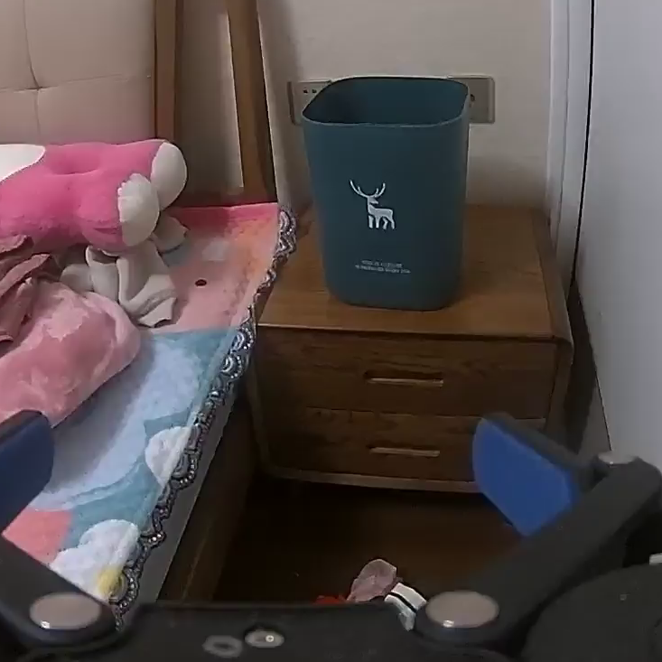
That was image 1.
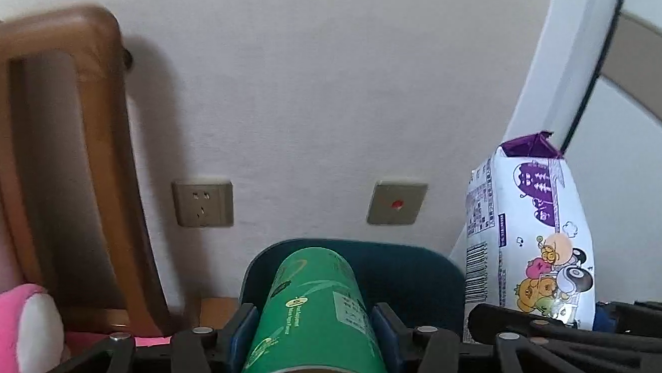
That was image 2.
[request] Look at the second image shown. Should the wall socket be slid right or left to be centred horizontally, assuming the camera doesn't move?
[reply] right
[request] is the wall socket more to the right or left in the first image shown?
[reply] right
